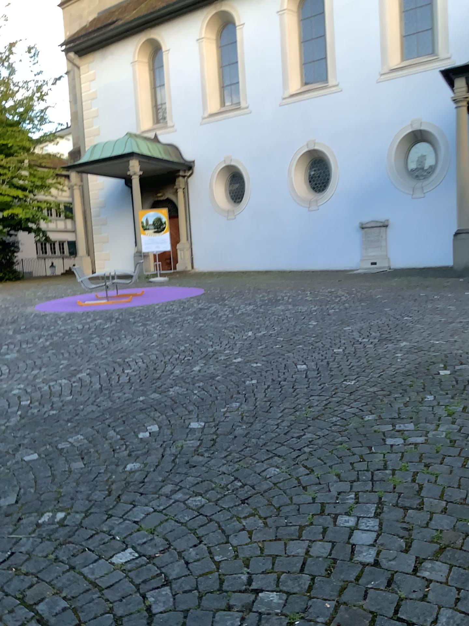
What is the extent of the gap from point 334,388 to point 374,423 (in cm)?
80

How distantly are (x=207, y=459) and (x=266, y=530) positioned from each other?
838mm

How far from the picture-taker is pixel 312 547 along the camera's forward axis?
1988 millimetres

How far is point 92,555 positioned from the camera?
6.96ft

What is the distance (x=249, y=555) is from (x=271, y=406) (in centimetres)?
177

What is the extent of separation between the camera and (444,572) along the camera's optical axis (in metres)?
1.78

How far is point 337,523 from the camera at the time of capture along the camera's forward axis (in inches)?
83.7

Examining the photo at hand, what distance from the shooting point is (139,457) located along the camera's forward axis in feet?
10.0

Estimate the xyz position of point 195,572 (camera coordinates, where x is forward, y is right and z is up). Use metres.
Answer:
(1.94, -0.14, -0.99)

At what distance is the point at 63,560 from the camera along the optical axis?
6.91 ft

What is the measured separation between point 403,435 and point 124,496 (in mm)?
1549

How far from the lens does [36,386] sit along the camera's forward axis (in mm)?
4805

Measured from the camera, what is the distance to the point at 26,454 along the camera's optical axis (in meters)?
3.23

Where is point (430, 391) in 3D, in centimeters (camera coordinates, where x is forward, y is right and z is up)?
(360, 136, -59)

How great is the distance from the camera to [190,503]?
96.2 inches

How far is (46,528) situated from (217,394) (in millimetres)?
1975

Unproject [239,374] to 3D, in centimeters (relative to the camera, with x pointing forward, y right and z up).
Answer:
(469, 5, -61)
